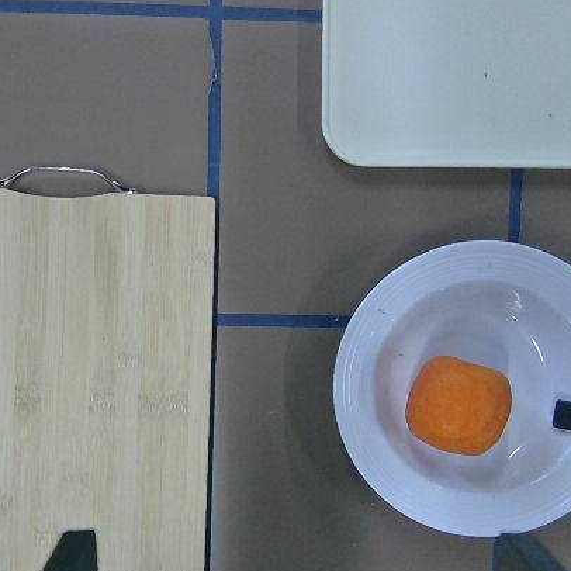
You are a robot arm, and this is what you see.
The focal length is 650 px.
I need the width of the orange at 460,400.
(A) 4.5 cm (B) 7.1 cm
B
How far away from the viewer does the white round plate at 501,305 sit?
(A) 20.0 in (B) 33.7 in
A
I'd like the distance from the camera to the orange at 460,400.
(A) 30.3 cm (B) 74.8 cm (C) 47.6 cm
C
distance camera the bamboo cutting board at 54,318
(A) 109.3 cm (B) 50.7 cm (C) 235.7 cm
B
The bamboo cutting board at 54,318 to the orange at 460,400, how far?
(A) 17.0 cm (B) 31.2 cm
B
